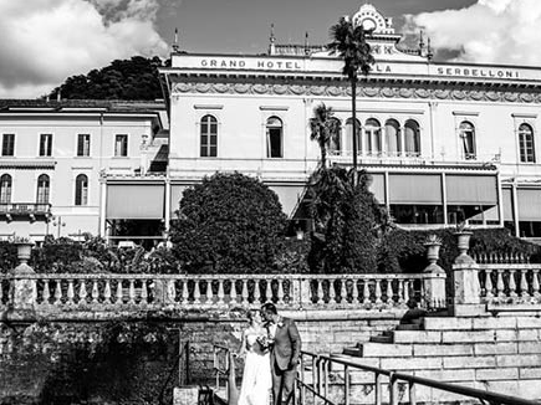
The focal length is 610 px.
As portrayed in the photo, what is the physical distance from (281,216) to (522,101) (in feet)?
89.5

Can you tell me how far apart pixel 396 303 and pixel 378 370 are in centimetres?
986

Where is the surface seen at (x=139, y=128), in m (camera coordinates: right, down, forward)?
(-10.08, -5.71, 47.68)

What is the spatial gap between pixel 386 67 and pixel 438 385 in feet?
139

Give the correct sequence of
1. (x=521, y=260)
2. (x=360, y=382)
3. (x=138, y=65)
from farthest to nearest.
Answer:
(x=138, y=65) → (x=521, y=260) → (x=360, y=382)

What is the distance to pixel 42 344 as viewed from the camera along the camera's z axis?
14789 millimetres

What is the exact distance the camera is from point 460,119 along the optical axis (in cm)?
4450

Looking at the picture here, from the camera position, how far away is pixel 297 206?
3766cm

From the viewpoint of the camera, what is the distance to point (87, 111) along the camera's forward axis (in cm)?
4716

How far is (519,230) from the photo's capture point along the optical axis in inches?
1521

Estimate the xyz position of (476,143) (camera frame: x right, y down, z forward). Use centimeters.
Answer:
(1525, -436, 4434)

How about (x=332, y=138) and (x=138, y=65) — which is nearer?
(x=332, y=138)

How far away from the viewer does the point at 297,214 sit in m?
37.7

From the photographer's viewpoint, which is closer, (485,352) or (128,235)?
(485,352)

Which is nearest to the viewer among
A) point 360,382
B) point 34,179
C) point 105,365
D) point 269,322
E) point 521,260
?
point 269,322

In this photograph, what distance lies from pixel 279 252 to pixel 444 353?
35.9 feet

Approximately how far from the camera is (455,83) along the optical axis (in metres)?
44.6

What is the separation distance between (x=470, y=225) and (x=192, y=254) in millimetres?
21916

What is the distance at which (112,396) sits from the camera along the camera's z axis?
14659mm

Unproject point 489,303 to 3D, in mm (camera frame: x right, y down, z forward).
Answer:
(4985, 2307, 13562)

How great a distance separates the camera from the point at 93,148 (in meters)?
47.1

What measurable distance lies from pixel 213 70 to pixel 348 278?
30.1 m

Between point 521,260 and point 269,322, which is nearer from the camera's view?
point 269,322
